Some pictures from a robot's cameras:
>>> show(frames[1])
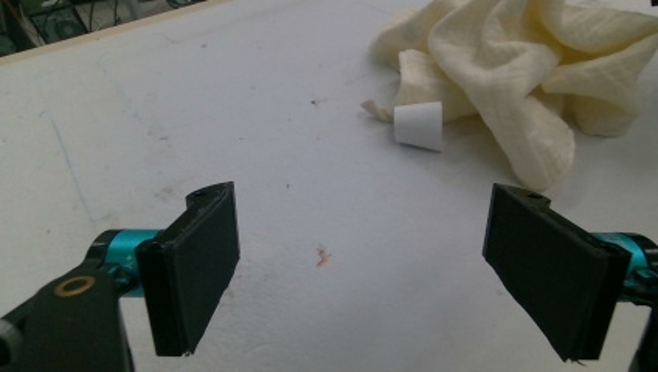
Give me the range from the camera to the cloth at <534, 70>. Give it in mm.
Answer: 194
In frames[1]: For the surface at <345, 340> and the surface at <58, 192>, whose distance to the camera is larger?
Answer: surface at <58, 192>
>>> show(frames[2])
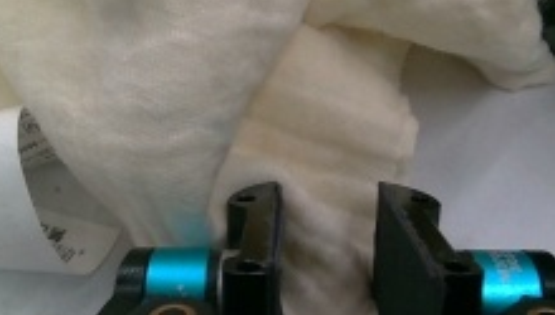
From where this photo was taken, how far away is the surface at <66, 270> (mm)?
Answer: 104
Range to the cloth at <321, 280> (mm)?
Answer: 90
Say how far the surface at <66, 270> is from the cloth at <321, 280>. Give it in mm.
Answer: 50
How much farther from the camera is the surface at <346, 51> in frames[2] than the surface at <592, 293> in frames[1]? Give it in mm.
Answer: 38
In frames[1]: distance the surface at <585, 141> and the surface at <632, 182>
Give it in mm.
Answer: 39
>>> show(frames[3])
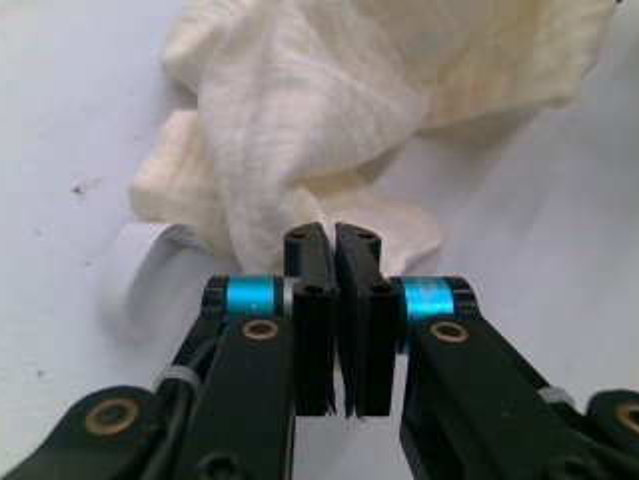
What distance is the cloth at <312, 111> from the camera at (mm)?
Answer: 166
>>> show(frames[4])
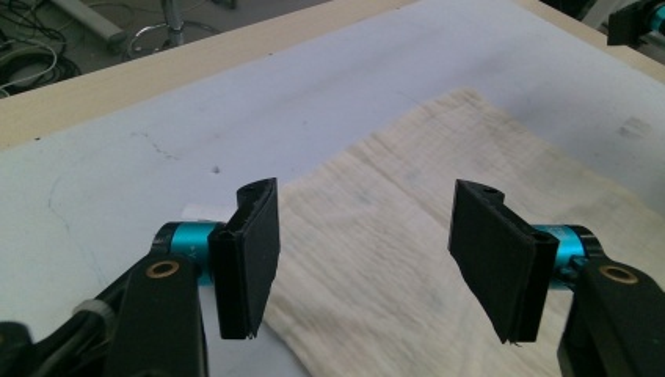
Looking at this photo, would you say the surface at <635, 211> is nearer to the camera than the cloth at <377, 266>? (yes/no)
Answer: No.
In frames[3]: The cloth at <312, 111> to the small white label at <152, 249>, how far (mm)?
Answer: 88
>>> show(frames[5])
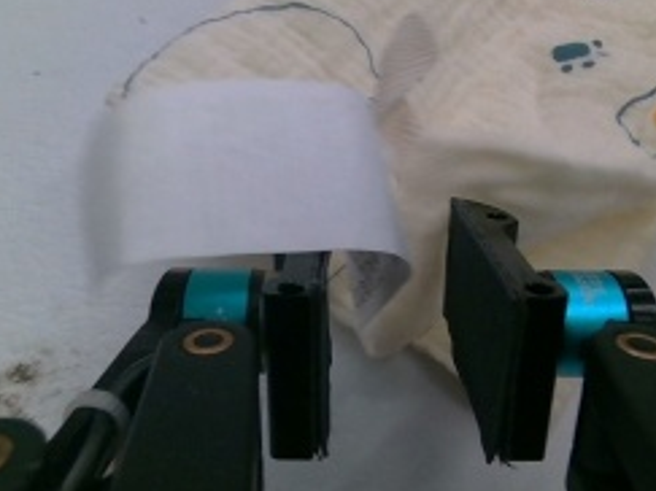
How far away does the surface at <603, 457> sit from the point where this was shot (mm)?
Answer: 70
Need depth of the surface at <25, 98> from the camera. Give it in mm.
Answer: 179
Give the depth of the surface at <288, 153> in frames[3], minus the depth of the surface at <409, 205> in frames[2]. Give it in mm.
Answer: 75
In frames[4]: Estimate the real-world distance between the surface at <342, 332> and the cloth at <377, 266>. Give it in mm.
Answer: 48
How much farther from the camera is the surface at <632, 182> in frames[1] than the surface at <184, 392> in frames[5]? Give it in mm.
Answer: 143
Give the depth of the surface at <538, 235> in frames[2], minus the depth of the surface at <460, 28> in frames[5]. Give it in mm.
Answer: -56
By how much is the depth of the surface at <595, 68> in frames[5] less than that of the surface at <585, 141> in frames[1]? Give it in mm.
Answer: 67
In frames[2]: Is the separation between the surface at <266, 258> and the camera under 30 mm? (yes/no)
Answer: No.
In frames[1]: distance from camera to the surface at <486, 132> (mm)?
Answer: 239
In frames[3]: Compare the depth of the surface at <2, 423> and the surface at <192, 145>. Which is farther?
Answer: surface at <192, 145>
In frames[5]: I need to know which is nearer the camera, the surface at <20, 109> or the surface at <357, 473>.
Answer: surface at <357, 473>
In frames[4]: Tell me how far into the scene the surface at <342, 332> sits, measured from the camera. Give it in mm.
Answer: 192
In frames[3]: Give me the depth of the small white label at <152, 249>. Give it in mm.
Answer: 182
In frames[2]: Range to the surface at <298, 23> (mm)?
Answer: 99
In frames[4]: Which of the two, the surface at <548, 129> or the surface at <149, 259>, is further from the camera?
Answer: surface at <548, 129>
